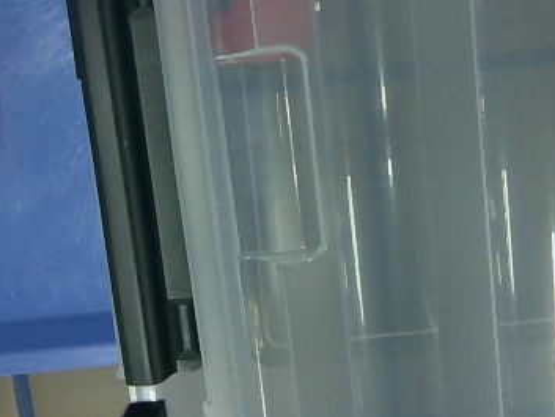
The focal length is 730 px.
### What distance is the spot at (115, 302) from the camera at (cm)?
Approx. 29.1 centimetres.

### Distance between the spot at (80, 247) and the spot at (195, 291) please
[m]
Approx. 0.195 metres.

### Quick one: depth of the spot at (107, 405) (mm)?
Approx. 490 millimetres.

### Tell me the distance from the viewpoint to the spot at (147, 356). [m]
Approx. 0.292 metres.

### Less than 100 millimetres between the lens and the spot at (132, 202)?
No.

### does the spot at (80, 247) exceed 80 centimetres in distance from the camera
No.

